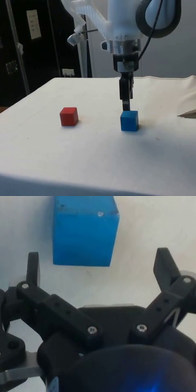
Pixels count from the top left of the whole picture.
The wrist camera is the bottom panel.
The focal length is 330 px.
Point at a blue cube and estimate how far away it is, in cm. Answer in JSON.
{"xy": [84, 226], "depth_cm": 26.4}
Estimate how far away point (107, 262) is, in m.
0.287
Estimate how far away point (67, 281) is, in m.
0.362
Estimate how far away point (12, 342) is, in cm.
15.1
